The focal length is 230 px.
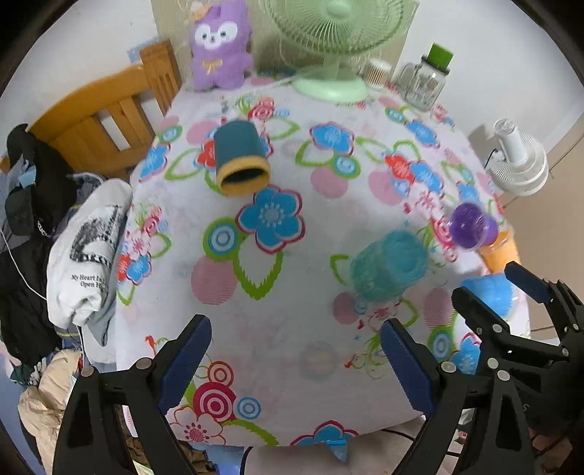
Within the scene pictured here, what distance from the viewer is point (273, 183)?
11.66 inches

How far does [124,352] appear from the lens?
20.6cm

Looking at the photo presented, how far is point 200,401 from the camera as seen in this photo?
0.200 metres

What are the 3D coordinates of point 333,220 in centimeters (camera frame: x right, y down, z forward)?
(5.1, -4.4, 28.3)

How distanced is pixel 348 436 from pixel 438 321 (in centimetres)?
18.7

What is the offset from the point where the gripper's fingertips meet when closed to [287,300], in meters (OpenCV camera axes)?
(-0.007, 0.016, 0.116)

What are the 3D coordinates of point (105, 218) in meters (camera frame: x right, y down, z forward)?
(-0.435, -0.084, 0.375)

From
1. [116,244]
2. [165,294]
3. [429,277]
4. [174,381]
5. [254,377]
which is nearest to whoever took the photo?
[174,381]

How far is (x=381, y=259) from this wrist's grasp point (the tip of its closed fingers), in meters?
0.098

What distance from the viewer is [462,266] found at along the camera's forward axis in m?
0.275

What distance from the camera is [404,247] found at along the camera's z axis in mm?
187

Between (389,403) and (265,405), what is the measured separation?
5.80 inches

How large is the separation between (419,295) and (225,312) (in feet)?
0.791

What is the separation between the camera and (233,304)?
0.241 metres

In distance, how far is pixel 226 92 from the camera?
1.223 feet

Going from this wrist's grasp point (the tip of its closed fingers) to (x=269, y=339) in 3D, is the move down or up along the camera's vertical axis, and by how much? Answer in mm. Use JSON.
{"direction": "down", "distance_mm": 57}

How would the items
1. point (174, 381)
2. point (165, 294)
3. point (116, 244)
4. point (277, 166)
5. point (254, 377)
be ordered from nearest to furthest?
point (174, 381)
point (254, 377)
point (165, 294)
point (277, 166)
point (116, 244)

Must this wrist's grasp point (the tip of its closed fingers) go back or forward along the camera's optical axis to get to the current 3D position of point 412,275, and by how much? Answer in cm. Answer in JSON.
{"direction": "forward", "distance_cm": 5.0}

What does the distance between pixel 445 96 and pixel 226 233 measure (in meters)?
0.777

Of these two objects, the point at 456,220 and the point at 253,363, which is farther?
the point at 456,220

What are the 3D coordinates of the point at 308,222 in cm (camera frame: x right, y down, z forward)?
(1.7, -4.0, 27.9)

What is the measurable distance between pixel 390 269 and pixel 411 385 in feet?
0.399

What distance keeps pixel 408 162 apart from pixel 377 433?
0.417 m

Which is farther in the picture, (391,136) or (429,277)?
(391,136)

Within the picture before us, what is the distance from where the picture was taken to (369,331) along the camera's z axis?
24.0 centimetres

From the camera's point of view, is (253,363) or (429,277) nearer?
(253,363)

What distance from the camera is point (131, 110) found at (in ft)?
1.305
